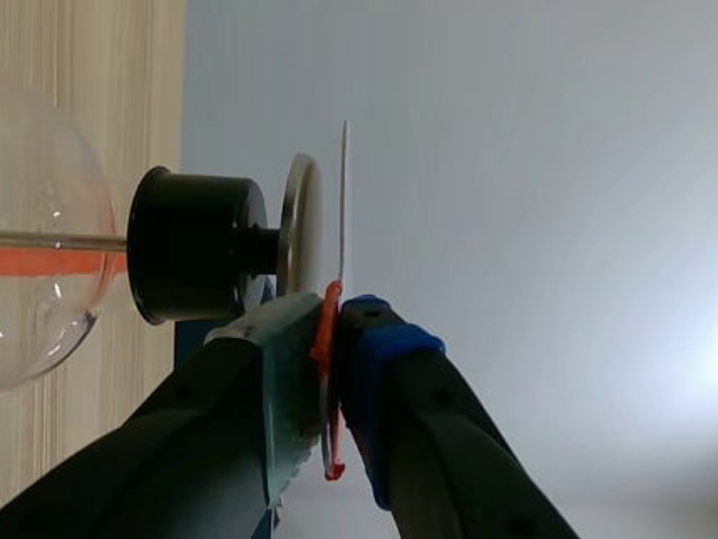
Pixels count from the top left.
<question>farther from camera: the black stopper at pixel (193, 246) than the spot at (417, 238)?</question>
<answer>no</answer>
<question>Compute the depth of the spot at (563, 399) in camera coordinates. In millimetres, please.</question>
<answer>about 1997 millimetres</answer>
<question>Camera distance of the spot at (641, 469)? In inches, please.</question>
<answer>about 94.9 inches</answer>
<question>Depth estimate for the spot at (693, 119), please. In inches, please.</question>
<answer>about 45.0 inches</answer>
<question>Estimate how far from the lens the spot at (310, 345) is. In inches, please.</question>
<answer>about 4.7 inches</answer>
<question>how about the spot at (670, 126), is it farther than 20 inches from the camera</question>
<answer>yes</answer>
